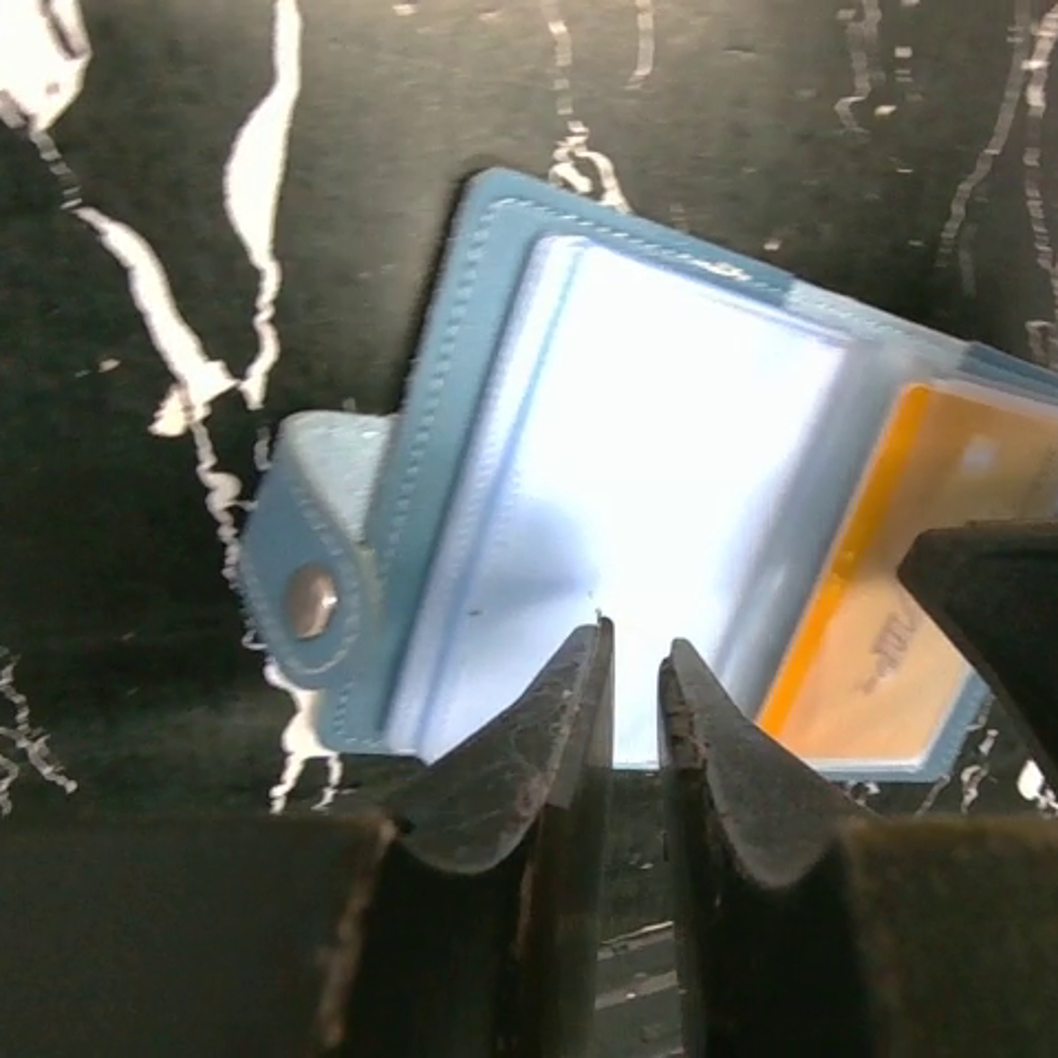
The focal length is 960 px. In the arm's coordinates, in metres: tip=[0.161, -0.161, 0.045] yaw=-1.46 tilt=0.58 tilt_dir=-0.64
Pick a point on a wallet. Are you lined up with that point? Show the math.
Wallet: at (627, 457)
Spot straight below the gripper: (576, 581)
Offset right in the picture: about 0.010 m
Offset up in the picture: about 0.022 m
Picture right, in the arm's axes = (cos(yaw), sin(yaw)) = (cos(-1.46), sin(-1.46)) = (0.111, -0.994)
Picture up, in the arm's axes = (-sin(yaw), cos(yaw)) = (0.994, 0.111)
Move = offset right * picture right + offset up * picture up = 0.010 * (0.111, -0.994) + 0.022 * (0.994, 0.111) = (0.023, -0.007) m
Target = tip + move = (0.161, -0.161) + (0.023, -0.007) = (0.184, -0.168) m
Length of the move = sqrt(0.023^2 + (-0.007)^2) = 0.024 m
Lined up (within 0.02 m)? 0.024 >= 0.02, so no
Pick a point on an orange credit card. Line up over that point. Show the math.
Orange credit card: at (977, 457)
Spot straight below the gripper: (576, 581)
Offset right in the picture: about 0.084 m
Offset up in the picture: about 0.012 m
Picture right, in the arm's axes = (cos(yaw), sin(yaw)) = (cos(-1.46), sin(-1.46)) = (0.111, -0.994)
Picture up, in the arm's axes = (-sin(yaw), cos(yaw)) = (0.994, 0.111)
Move = offset right * picture right + offset up * picture up = 0.084 * (0.111, -0.994) + 0.012 * (0.994, 0.111) = (0.021, -0.082) m
Target = tip + move = (0.161, -0.161) + (0.021, -0.082) = (0.182, -0.243) m
Length of the move = sqrt(0.021^2 + (-0.082)^2) = 0.085 m
Lined up before moving (within 0.02 m)? 0.085 >= 0.02, so no
